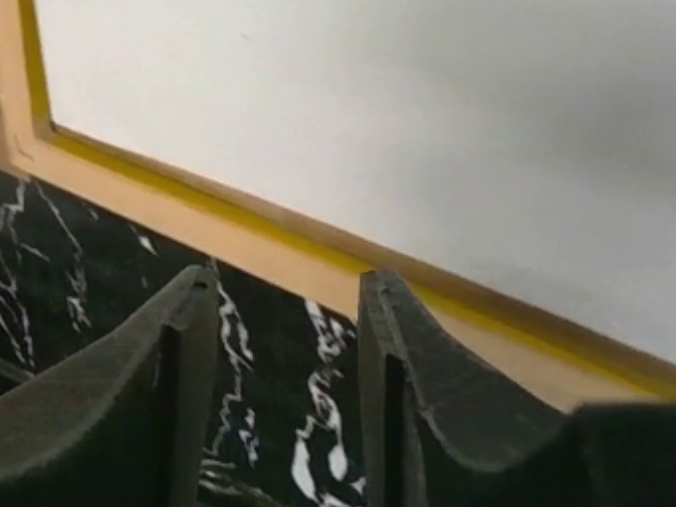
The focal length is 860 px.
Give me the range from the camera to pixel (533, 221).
roughly 0.212 meters
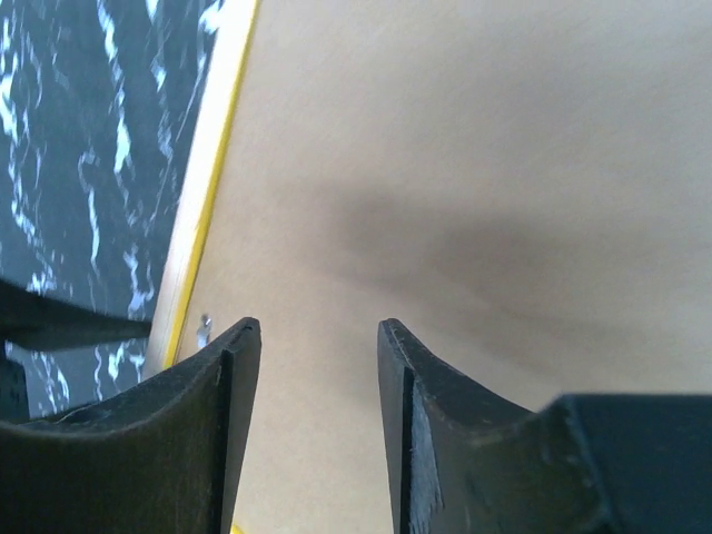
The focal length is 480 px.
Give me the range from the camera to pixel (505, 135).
roughly 0.159 meters
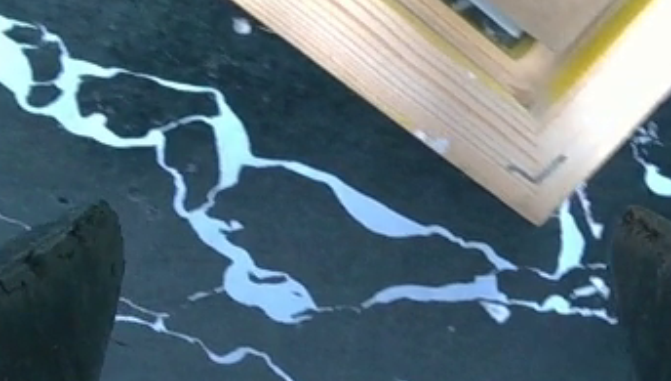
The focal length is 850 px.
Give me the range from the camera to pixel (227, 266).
roughly 0.177 meters
